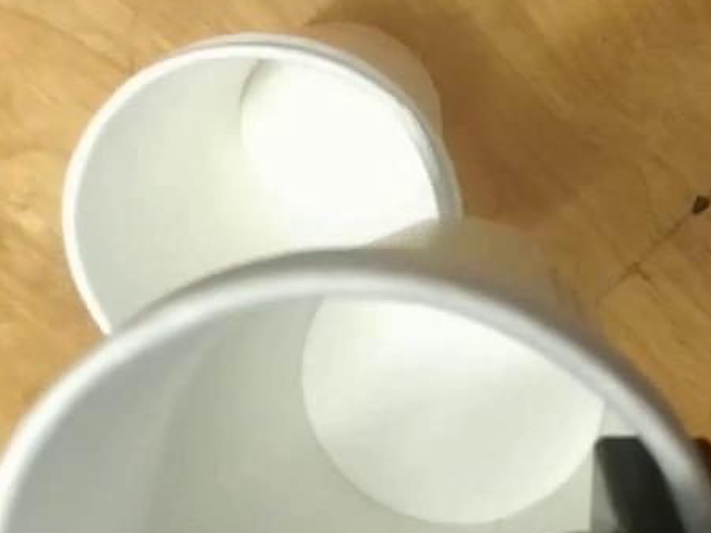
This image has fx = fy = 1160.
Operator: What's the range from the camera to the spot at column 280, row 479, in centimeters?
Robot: Looks like 22.0 cm.
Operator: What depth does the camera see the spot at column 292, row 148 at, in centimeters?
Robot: Somewhere near 35.6 cm.
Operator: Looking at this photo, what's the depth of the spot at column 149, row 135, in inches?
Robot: Maybe 11.2 in.
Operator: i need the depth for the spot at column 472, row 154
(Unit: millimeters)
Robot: Looks like 368 mm.
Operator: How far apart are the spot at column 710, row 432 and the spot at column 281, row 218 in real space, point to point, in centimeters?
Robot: approx 16.3 cm
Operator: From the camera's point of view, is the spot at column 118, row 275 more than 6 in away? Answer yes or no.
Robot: Yes
